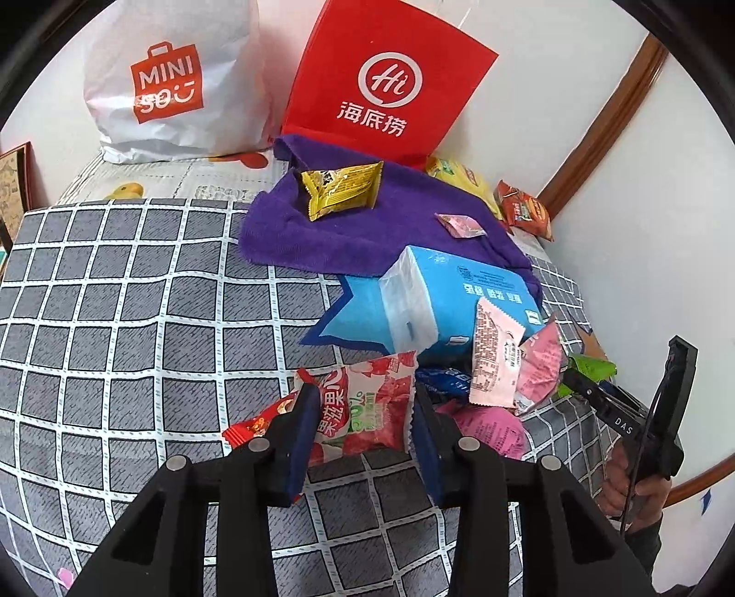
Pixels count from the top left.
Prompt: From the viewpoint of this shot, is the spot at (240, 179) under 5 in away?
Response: No

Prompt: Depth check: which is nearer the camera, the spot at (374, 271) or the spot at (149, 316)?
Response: spot at (149, 316)

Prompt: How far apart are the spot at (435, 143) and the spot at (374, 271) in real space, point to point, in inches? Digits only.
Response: 10.4

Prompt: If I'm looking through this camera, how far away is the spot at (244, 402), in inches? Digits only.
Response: 6.3

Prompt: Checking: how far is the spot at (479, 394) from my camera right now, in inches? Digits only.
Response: 6.6

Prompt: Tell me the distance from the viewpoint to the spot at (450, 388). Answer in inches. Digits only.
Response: 7.3

